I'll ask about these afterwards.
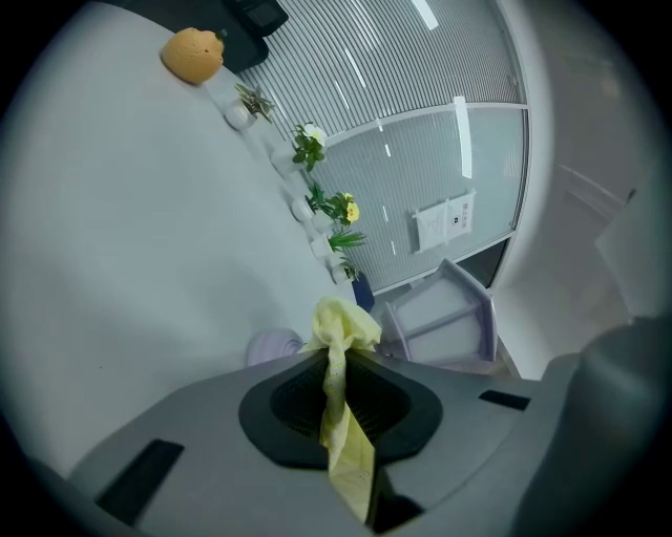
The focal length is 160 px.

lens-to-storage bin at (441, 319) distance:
7.7 cm
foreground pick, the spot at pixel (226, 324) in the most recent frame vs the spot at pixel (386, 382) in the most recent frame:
the spot at pixel (386, 382) in the most recent frame
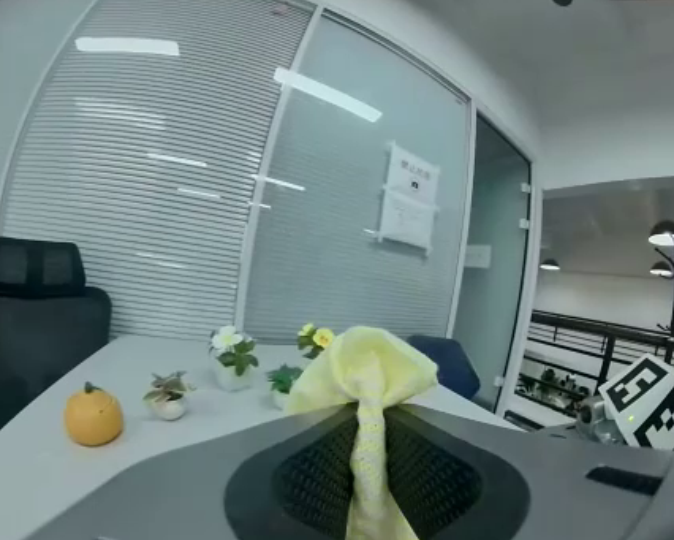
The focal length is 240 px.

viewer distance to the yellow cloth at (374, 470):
8.2 cm
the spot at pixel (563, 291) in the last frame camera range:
230.0 cm
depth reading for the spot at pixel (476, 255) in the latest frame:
202.9 cm
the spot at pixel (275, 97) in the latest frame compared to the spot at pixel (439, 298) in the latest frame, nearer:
the spot at pixel (275, 97) in the latest frame
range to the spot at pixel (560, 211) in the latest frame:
213.1 cm
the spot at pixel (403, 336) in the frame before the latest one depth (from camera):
8.4 cm
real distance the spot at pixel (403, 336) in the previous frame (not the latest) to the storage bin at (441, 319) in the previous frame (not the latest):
2.4 cm
